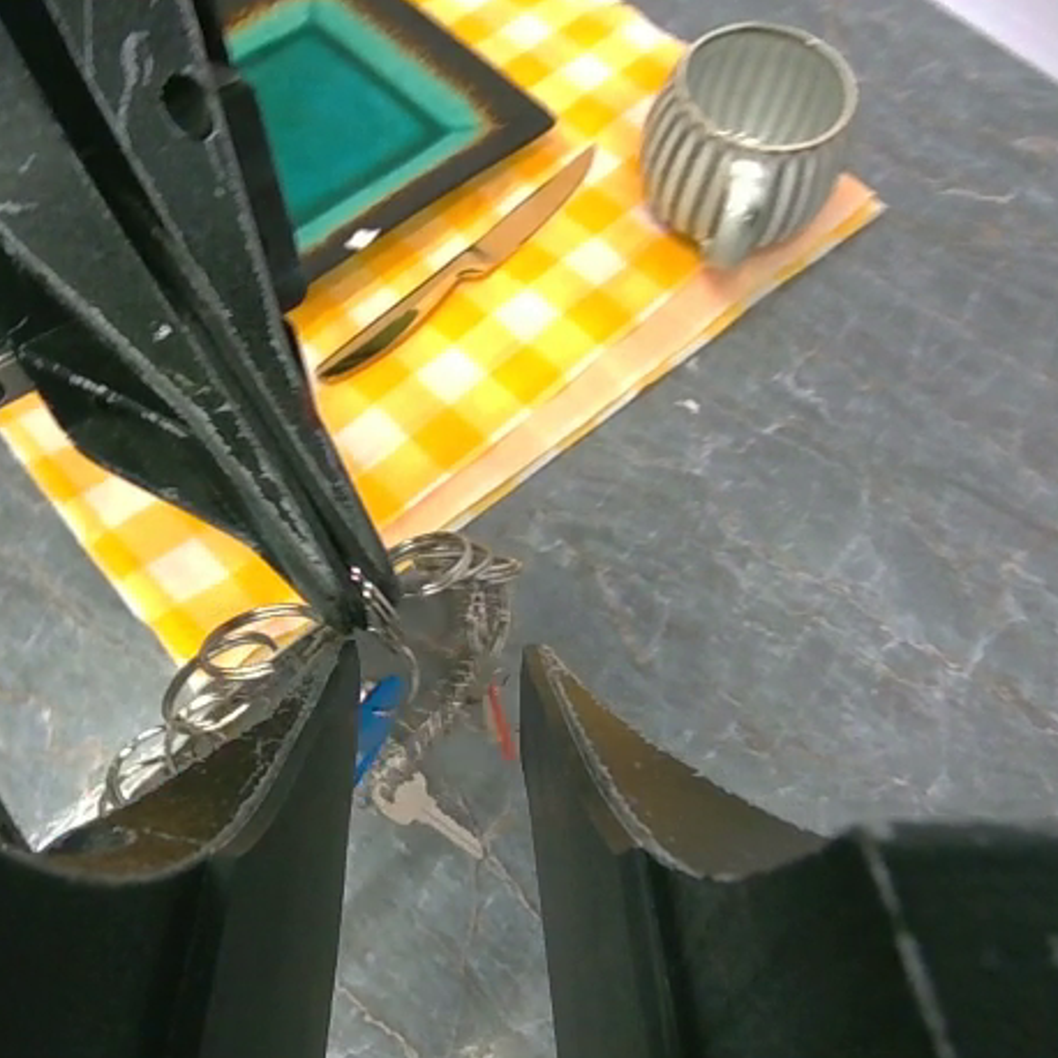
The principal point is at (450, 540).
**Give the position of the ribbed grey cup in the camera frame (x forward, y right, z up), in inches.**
(18.3, 6.1, 8.6)

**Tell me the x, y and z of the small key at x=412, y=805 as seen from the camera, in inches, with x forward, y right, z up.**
(14.2, -0.6, -4.2)

